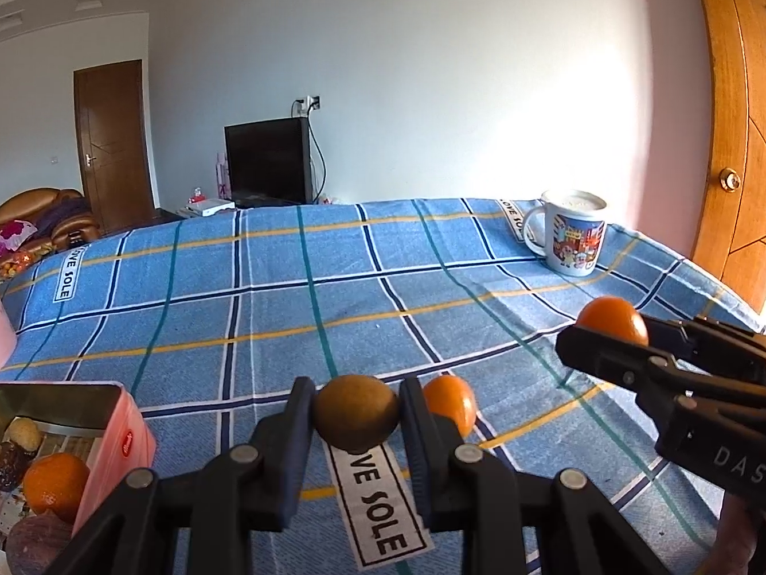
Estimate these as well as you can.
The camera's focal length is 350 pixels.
How wide is the dark brown fruit at (x=355, y=412) where the fingers would close on it? Give it in centimeters.
Answer:
2.6
Find the distance between the dark brown fruit at (x=355, y=412) and the camera. Give it in centimeters.
Answer:
10.2
Camera distance of the mug at (x=574, y=216)? Give it in centimeters.
Answer:
35.1
